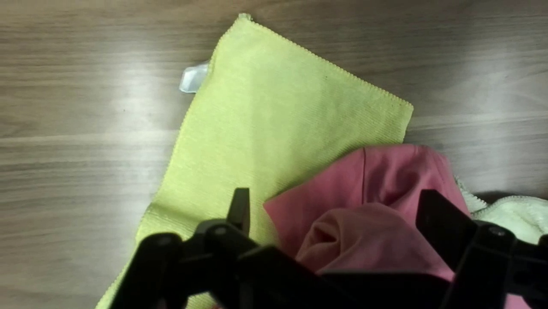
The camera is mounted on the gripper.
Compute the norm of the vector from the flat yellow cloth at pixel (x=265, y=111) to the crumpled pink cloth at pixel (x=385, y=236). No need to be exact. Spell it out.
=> five inches
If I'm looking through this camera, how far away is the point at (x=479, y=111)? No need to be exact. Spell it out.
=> ten inches
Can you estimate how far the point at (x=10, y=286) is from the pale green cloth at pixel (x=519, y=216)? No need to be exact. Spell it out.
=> sixteen inches
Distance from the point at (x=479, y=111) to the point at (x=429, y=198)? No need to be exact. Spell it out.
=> six inches
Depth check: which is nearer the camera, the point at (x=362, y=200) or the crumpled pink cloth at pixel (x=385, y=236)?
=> the crumpled pink cloth at pixel (x=385, y=236)
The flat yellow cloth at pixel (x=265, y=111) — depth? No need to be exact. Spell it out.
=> nine inches
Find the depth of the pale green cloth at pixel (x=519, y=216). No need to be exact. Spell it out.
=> ten inches
